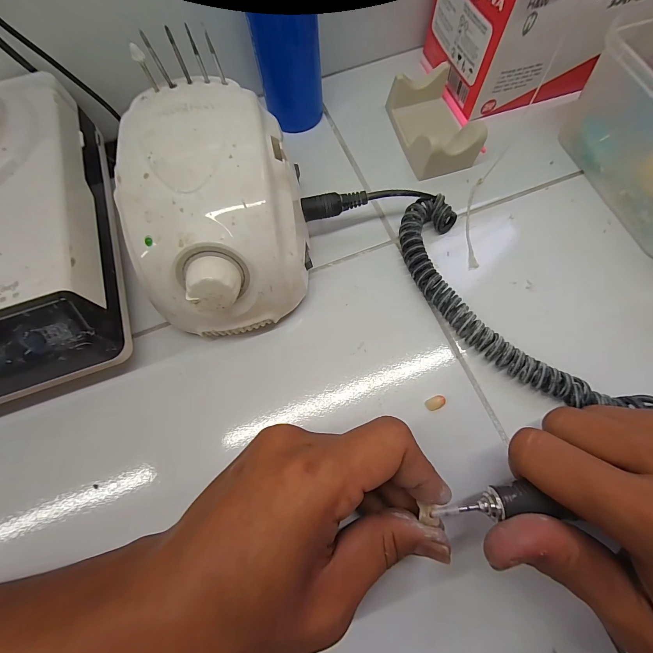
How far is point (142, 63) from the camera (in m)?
0.174
